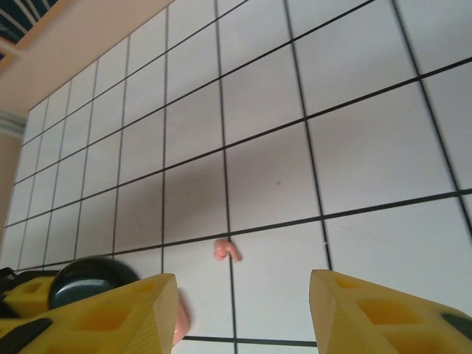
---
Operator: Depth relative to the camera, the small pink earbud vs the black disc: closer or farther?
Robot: farther
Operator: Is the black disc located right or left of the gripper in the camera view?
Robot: left
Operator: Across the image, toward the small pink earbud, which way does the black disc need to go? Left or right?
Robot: right
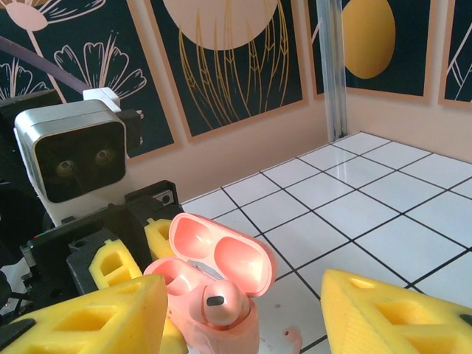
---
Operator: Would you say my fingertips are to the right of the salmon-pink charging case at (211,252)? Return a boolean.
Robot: true
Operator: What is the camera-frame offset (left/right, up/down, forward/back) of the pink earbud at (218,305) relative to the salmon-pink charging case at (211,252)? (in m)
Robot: right: 0.004 meters / down: 0.013 meters / back: 0.024 meters
